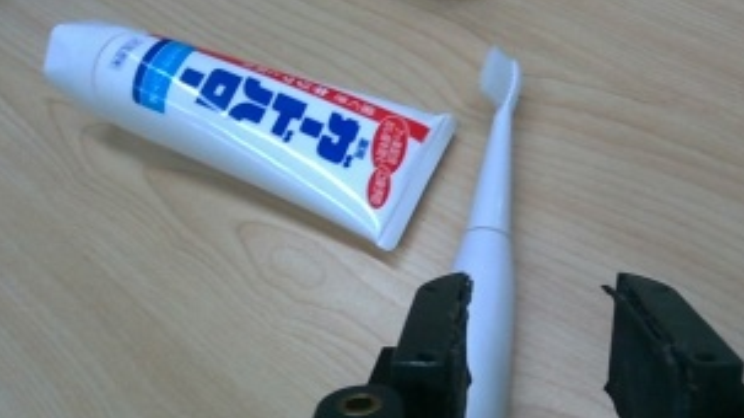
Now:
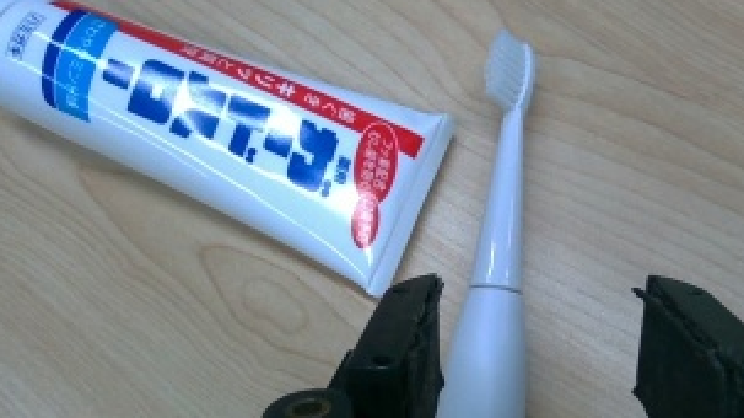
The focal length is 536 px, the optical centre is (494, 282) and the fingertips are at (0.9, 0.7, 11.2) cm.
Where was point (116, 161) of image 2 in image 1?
[178, 152]
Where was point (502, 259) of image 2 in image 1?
[494, 208]
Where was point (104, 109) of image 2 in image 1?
[176, 106]
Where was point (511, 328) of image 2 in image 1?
[503, 265]
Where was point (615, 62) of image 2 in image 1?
[587, 80]
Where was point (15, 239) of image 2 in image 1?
[85, 222]
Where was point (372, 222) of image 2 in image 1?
[384, 188]
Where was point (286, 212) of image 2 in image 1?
[312, 182]
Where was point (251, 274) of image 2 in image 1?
[279, 242]
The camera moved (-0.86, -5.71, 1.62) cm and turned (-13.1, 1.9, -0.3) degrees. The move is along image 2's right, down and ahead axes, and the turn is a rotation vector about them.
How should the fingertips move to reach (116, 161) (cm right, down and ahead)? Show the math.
Same point in image 1: (178, 152)
Lens distortion: small
Without the rotation = (178, 152) rotated by (13.1, -1.9, 0.3) degrees = (125, 5)
Parallax in y = 5 − 161 = -156 px
Pixels from centre = 5 − 282 = -277 px
Depth = (focal length × move down − pixels from centre × move ahead) / parallax = (536 × (-5.71) − (-277) × 1.62) / (-156) = (-3060.56 − (-448.74)) / (-156) = -2611.82 / (-156) = 16.7 cm
Right of the camera = (x − centre x) × depth / focal length = (116 − 494) × 16.7 / 536 = -11.8 cm
Down from the camera = (y − centre y) × depth / focal length = (161 − 282) × 16.7 / 536 = -3.8 cm
Offset = (right, down, depth) − fingertips = (-11.8, -3.8, 16.7) − (0.9, 0.7, 11.2) = (-12.7, -4.5, 5.5) cm
If I closed now, would that point be between the fingertips? no
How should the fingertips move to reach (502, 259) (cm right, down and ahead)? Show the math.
Same point in image 1: (494, 208)
Lens distortion: small
Without the rotation = (494, 208) rotated by (13.1, -1.9, 0.3) degrees = (476, 77)
Parallax in y = 77 − 259 = -182 px
Pixels from centre = 77 − 282 = -205 px
Depth = (focal length × move down − pixels from centre × move ahead) / parallax = (536 × (-5.71) − (-205) × 1.62) / (-182) = (-3060.56 − (-332.1)) / (-182) = -2728.46 / (-182) = 15.0 cm
Right of the camera = (x − centre x) × depth / focal length = (502 − 494) × 15.0 / 536 = 0.2 cm
Down from the camera = (y − centre y) × depth / focal length = (259 − 282) × 15.0 / 536 = -0.6 cm
Offset = (right, down, depth) − fingertips = (0.2, -0.6, 15.0) − (0.9, 0.7, 11.2) = (-0.7, -1.3, 3.8) cm
If I closed now, would that point be between the fingertips? no
